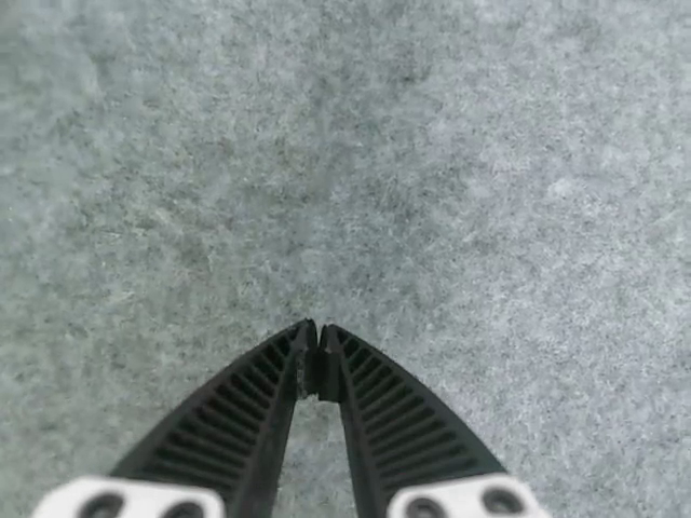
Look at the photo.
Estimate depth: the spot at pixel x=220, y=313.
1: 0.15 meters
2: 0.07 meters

1

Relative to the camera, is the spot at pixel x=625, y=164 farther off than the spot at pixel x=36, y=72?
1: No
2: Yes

2

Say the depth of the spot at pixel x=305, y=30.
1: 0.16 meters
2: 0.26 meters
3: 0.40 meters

1

